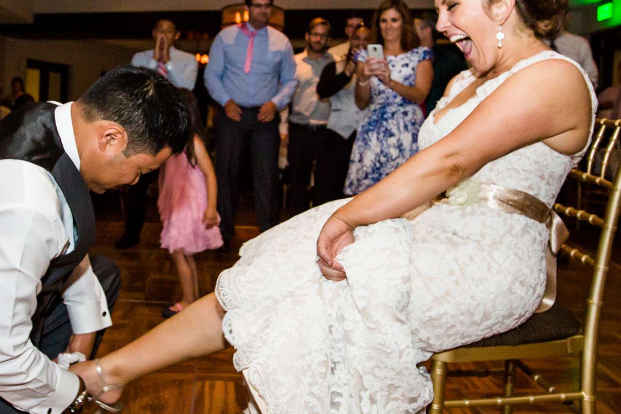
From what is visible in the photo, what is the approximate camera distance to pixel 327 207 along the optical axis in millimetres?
1496

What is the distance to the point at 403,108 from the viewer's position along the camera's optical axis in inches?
137

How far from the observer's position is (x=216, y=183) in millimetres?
3438

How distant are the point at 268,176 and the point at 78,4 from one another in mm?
10194

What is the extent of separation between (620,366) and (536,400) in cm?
149

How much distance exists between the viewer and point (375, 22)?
357 centimetres

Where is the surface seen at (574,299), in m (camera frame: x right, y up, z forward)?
(1.37, -0.49, 3.99)

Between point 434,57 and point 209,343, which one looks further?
point 434,57

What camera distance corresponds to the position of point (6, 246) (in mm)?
1113

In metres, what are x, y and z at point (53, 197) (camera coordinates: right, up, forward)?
(-0.43, 0.02, 1.18)

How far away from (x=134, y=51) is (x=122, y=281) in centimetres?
1612

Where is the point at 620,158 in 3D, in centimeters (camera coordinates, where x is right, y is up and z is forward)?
(61, 10, 153)

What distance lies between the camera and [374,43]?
11.9ft

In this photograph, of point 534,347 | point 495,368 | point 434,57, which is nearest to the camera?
point 534,347

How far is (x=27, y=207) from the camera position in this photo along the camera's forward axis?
1.13 metres

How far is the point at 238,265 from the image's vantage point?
140 cm

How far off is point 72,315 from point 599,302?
114 cm

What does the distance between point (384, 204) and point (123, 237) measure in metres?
3.74

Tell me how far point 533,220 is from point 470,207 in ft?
0.41

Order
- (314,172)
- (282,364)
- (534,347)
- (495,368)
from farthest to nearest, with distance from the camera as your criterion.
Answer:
(314,172) → (495,368) → (534,347) → (282,364)

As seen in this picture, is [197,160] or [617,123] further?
[197,160]

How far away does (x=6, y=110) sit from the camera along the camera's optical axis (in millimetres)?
8086

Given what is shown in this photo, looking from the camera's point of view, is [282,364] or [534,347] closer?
[282,364]
